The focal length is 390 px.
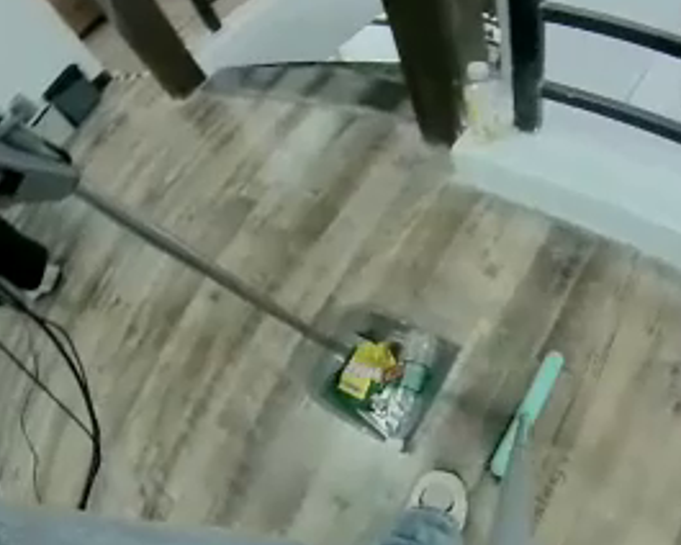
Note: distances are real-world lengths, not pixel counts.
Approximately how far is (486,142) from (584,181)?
9.95 inches

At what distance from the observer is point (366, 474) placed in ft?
2.349

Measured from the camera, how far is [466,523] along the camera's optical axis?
0.583 metres

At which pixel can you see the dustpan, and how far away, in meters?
(386, 379), 0.772 meters

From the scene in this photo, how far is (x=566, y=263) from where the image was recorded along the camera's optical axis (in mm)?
757

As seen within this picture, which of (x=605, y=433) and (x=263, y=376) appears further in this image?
(x=263, y=376)

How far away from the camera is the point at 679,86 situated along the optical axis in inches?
93.81

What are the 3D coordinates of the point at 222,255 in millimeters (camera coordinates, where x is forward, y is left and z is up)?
(1207, 340, 53)

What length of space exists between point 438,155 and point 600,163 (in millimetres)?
435

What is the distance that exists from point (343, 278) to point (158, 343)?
1.950ft

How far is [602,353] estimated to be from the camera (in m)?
0.626

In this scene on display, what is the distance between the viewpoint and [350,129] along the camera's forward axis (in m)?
1.263

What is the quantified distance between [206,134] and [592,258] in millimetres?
1462

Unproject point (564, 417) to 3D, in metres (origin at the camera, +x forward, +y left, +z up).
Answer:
(0.598, -0.404, -0.260)

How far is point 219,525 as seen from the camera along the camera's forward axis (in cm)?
80.8

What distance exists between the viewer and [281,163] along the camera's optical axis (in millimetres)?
1313

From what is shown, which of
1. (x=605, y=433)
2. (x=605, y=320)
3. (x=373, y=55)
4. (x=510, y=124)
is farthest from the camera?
(x=373, y=55)

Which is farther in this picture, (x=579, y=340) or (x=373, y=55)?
(x=373, y=55)
